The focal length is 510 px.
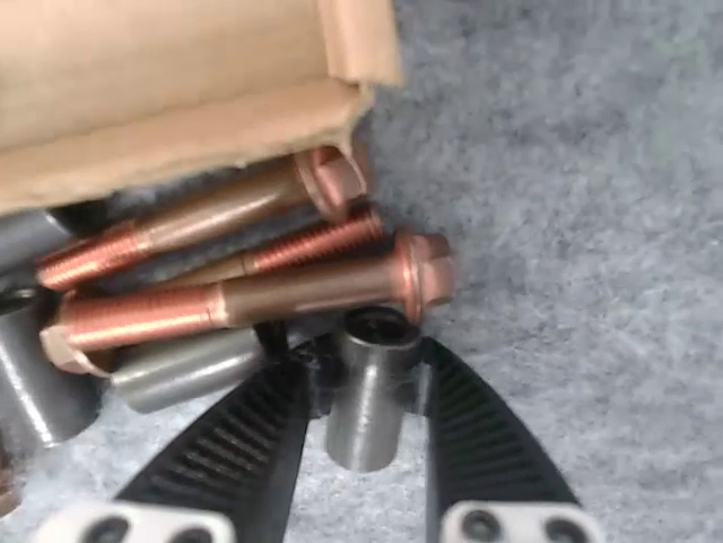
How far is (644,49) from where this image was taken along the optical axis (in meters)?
0.10

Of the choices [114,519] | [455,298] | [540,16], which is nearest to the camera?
[114,519]

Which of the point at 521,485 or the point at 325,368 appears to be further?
the point at 325,368

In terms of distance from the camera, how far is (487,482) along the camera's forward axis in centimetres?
8.4

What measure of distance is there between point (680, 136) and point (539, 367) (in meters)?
0.06

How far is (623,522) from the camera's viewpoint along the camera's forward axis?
5.56 inches

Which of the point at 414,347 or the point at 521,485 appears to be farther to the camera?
the point at 414,347

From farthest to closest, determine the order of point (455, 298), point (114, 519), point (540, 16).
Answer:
point (455, 298)
point (540, 16)
point (114, 519)

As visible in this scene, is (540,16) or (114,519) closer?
(114,519)

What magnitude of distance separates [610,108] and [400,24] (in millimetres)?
44

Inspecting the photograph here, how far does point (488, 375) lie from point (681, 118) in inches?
2.73

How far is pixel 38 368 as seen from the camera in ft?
0.37

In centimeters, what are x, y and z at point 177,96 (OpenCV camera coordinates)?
(-3.9, -3.5, 10.3)

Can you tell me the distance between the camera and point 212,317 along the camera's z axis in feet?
0.33

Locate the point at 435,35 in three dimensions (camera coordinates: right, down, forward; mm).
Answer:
(12, -45, 98)

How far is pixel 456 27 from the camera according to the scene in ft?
0.32

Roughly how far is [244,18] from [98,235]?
54 millimetres

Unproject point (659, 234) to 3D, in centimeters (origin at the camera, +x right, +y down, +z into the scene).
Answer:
(6.2, -0.8, 11.0)

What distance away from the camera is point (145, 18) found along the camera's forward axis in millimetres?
97

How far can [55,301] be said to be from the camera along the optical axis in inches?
4.66

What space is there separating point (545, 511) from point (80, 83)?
0.12 meters

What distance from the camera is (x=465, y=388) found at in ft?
0.34

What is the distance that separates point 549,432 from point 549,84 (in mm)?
85
